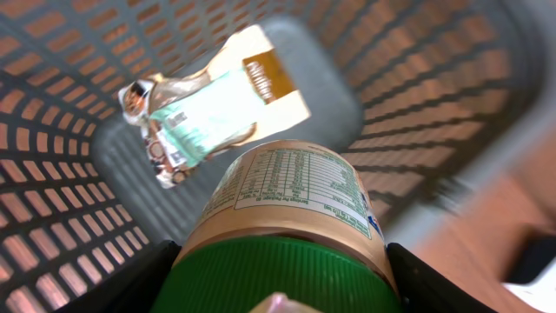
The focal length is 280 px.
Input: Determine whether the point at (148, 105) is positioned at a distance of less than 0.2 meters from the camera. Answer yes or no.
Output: No.
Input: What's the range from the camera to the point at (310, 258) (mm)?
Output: Looks like 62 millimeters.
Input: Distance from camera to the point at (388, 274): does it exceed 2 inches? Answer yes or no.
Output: Yes.
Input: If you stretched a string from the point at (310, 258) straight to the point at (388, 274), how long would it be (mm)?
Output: It's about 27 millimeters.
